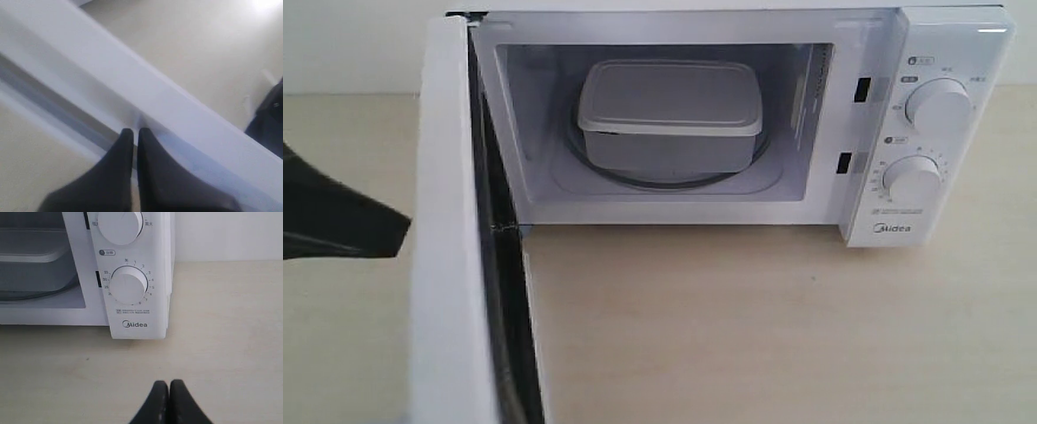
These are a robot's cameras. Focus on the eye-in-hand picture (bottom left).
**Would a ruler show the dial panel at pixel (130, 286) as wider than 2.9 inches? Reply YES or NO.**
NO

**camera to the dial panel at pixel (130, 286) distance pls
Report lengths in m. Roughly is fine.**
0.32

